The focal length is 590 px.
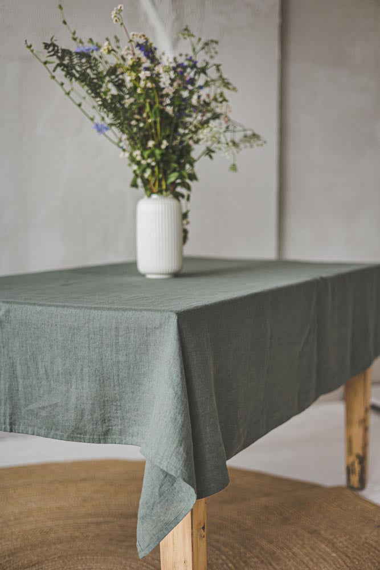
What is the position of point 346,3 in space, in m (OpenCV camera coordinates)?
(0.94, -1.70, 3.54)

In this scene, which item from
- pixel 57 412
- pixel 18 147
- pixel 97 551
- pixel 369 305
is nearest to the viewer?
pixel 57 412

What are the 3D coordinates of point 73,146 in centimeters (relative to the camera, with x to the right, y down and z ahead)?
(-59, -70, 296)

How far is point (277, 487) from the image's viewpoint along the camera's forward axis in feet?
7.30

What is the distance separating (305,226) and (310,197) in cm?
18

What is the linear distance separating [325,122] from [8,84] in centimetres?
187

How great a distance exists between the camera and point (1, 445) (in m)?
2.78

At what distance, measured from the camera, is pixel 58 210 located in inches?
117

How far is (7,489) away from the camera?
209 centimetres

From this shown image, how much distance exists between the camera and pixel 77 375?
1.14 meters

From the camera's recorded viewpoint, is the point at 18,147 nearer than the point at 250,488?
No

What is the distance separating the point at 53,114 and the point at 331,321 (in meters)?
1.84

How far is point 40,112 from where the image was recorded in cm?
287

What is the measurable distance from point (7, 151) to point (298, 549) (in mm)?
2155

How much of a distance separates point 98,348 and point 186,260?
4.49 ft

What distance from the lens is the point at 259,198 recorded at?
341cm

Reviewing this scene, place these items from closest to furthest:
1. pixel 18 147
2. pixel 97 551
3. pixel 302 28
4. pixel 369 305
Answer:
pixel 97 551
pixel 369 305
pixel 18 147
pixel 302 28

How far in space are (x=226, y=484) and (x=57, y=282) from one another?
79 centimetres

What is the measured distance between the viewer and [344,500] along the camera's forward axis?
2.04 m

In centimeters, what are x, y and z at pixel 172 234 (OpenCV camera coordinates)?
(-5, -15, 174)

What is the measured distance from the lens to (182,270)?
2.02 meters

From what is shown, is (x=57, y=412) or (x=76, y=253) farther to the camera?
(x=76, y=253)

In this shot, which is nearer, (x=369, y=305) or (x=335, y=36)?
(x=369, y=305)
